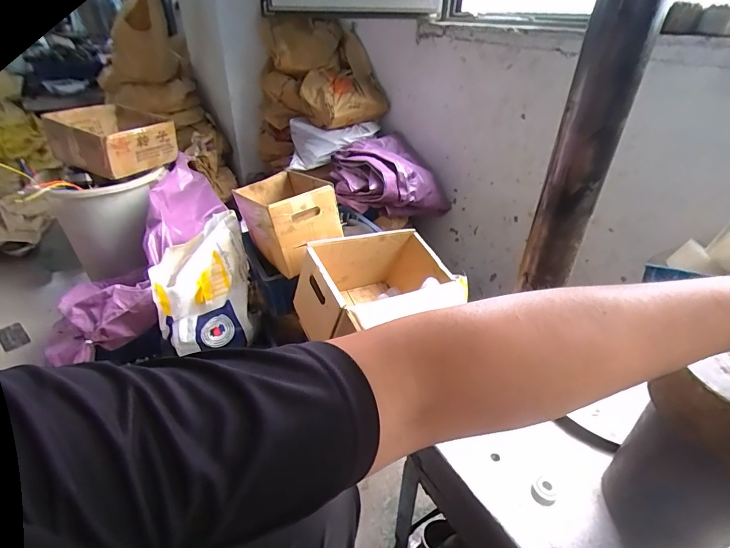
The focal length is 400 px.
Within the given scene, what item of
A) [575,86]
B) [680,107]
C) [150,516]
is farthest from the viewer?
[680,107]

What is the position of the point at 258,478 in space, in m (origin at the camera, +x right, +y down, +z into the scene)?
(-0.056, 0.108, 0.209)

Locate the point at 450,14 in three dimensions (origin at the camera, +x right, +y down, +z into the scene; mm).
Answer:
(287, -871, 1331)

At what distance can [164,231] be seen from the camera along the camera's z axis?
1.15m

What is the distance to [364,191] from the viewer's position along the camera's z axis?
1280 millimetres

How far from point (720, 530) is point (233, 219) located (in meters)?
1.06

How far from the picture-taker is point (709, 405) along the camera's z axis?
0.36 m

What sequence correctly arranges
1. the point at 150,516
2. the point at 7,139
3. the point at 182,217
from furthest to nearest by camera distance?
the point at 7,139 → the point at 182,217 → the point at 150,516

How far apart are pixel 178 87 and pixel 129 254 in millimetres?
895

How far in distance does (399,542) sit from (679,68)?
111.8 centimetres

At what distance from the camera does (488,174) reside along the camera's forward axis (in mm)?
1315

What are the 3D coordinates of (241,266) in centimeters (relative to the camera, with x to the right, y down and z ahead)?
(-34.3, -2.0, 109.8)

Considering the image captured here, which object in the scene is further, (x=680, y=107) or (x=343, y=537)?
(x=680, y=107)

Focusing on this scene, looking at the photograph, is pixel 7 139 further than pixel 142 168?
Yes

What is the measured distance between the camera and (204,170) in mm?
1782

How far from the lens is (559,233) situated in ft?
1.64

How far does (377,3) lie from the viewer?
49.61 inches

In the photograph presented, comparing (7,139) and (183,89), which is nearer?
(183,89)

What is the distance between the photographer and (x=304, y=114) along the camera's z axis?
1.58 m

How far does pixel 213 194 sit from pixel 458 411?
1.51 meters

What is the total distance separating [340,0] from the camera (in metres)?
1.22

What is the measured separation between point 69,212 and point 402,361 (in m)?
1.54

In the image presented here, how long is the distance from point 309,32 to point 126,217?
93.7 centimetres
